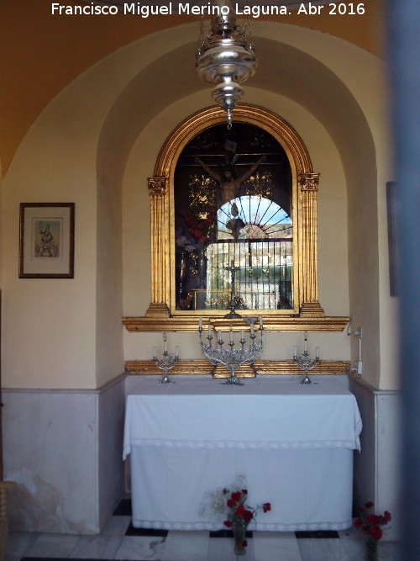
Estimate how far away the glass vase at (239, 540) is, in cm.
346.1
